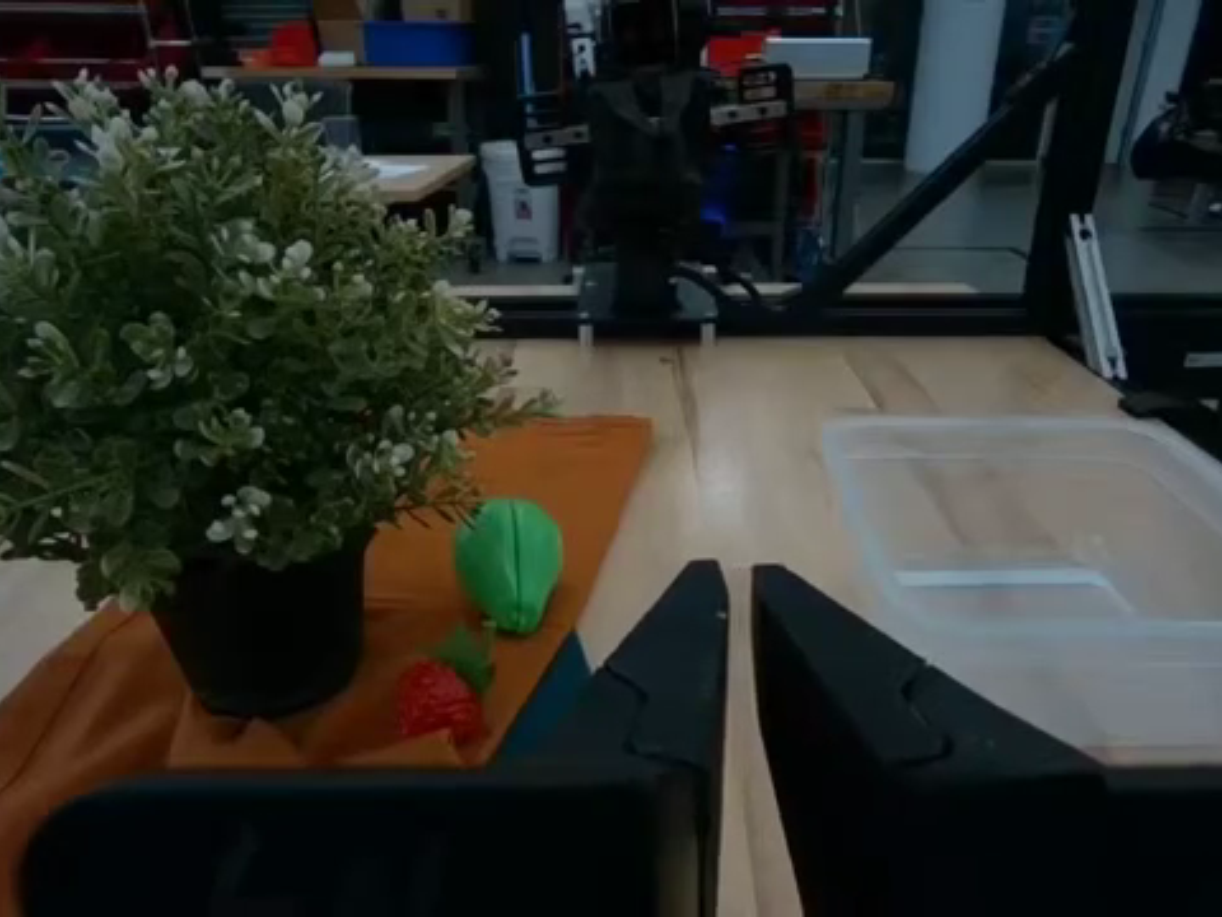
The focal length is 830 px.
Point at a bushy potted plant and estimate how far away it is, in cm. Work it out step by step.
Position in the image: (197, 383)
Edges: (80, 597), (312, 96)
Span in the image = √((312 - 80)² + (597 - 96)²) = 552 px
Physical span ≈ 15.1 cm
Depth = focal length × physical span / span in the image = 830 × 15.1 / 552 = 22.7 cm
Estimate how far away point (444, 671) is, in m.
0.302
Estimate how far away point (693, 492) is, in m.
0.484
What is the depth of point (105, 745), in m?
0.298
